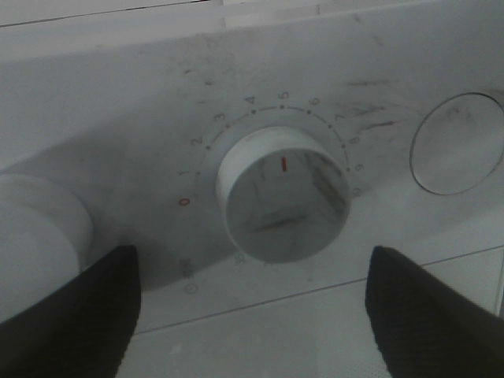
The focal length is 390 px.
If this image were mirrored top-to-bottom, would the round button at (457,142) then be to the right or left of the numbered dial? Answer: right
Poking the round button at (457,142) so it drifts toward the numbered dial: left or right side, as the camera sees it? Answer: right
